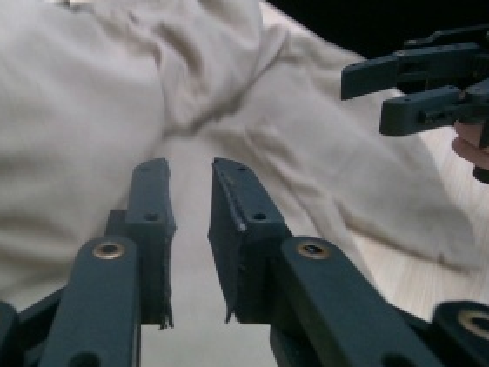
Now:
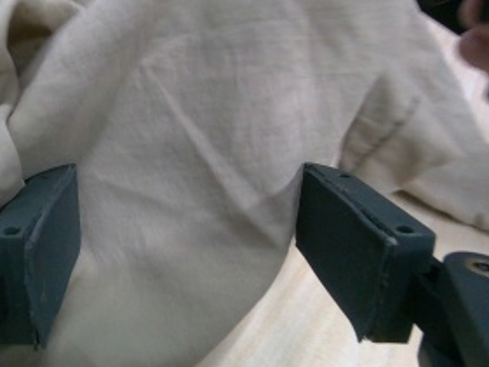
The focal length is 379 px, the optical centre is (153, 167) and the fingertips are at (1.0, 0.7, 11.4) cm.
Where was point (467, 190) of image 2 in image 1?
[430, 234]
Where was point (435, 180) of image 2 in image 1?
[406, 227]
